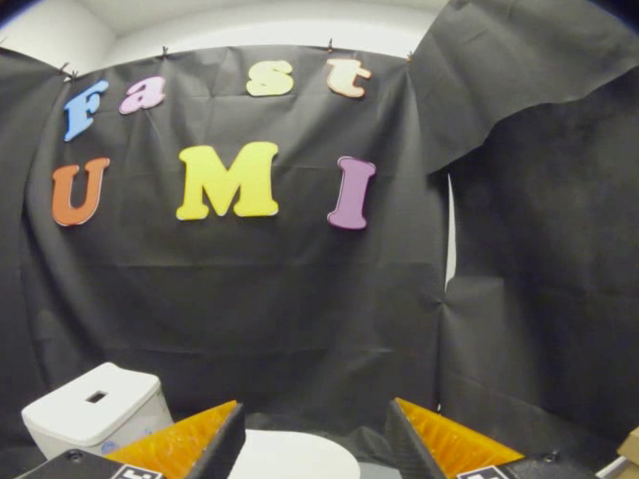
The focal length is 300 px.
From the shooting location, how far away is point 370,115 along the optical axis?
3.663 ft

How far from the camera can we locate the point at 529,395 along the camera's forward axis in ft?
1.82

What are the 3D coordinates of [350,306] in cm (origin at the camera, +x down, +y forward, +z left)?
(30.0, 116.1, -12.4)

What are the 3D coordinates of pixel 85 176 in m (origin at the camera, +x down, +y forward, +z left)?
(-0.391, 1.042, 1.056)

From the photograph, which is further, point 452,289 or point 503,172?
point 452,289

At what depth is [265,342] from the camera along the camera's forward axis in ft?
3.65

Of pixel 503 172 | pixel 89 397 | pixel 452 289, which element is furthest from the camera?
pixel 452 289

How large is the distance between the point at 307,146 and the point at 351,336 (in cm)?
87.7

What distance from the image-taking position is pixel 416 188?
1069mm

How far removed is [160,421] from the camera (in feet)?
1.75

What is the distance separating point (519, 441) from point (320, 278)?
965 millimetres

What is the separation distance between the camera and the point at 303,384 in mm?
1127

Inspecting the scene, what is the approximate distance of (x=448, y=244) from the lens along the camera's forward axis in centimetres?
103.6

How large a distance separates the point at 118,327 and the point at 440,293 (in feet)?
4.35

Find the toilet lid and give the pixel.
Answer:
[286, 474]

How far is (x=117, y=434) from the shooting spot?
0.36 metres

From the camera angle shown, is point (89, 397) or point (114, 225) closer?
point (89, 397)

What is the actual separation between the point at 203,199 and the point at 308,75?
734 mm
